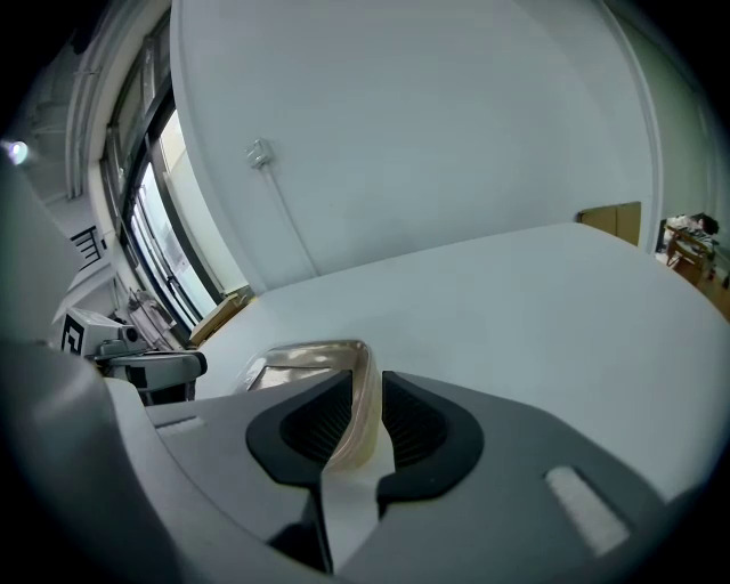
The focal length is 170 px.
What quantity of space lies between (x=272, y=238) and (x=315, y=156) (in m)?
0.352

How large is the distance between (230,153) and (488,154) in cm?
90.0

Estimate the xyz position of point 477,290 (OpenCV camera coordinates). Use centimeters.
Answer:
(18.0, 0.3, 25.0)

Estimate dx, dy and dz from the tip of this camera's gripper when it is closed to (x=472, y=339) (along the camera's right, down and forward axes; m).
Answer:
(0.138, 0.010, 0.081)

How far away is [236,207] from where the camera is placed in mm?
573

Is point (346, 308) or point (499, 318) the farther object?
point (346, 308)

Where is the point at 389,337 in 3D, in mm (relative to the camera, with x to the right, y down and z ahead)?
(35, 72, 248)

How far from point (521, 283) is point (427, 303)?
159mm

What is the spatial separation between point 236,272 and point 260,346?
1.138 metres

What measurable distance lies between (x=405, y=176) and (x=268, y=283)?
714 mm

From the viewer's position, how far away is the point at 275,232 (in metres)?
0.608

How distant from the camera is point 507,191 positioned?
404mm

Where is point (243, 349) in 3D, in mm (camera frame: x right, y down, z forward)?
(-311, 155, 368)

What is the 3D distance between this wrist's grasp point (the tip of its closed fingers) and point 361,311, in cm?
22.3

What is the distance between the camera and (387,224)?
0.531 metres

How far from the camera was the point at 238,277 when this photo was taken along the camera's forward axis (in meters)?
1.180

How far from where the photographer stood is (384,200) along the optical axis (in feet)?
1.625

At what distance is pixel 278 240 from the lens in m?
0.623

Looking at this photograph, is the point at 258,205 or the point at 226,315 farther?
the point at 226,315

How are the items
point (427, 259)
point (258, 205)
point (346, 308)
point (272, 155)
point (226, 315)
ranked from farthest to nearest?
point (226, 315), point (258, 205), point (272, 155), point (427, 259), point (346, 308)

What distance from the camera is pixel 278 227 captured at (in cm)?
59.7

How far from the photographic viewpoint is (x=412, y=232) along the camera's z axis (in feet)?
1.738

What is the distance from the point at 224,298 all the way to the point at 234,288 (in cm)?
19.0

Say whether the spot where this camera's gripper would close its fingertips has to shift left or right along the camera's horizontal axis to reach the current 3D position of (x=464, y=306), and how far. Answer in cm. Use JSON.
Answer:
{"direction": "right", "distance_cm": 15.5}

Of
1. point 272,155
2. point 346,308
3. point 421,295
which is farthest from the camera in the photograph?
point 272,155

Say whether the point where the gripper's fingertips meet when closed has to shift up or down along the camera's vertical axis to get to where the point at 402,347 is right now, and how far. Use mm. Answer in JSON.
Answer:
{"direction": "down", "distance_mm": 27}

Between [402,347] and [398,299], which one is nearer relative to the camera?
[402,347]
